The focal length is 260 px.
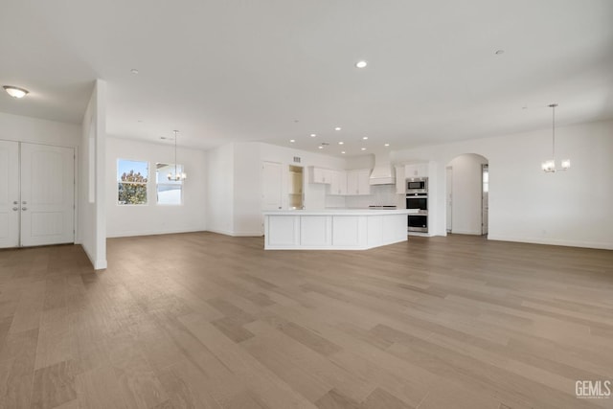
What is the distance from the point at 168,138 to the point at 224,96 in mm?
4176

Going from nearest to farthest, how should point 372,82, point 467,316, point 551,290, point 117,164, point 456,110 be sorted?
1. point 467,316
2. point 551,290
3. point 372,82
4. point 456,110
5. point 117,164

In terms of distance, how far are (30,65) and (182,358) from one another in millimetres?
4736

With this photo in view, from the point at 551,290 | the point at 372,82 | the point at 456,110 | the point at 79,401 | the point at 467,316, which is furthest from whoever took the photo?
the point at 456,110

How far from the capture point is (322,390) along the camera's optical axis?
5.02ft

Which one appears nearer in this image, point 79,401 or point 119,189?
point 79,401

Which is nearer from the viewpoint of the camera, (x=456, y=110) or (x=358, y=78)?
(x=358, y=78)

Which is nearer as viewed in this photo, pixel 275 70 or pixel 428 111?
pixel 275 70

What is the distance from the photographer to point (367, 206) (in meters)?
11.0

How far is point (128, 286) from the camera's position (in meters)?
3.40

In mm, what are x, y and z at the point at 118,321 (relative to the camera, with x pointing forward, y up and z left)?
(2420, -1097, 1767)

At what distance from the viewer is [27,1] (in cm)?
249

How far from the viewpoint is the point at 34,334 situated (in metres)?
2.17

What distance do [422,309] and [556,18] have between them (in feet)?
11.0

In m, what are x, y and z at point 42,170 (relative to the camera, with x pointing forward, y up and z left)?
(6.37, 0.85, 6.52)

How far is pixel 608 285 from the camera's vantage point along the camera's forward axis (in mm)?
3473

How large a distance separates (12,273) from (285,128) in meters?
5.82

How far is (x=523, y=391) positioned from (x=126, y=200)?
973 cm

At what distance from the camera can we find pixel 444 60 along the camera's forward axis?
3.51 metres

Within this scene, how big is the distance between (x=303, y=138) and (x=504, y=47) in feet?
17.7

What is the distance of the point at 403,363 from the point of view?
1785 millimetres

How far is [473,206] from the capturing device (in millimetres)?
9281

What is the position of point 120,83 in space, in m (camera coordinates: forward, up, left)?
(4.22, 1.97, 3.05)
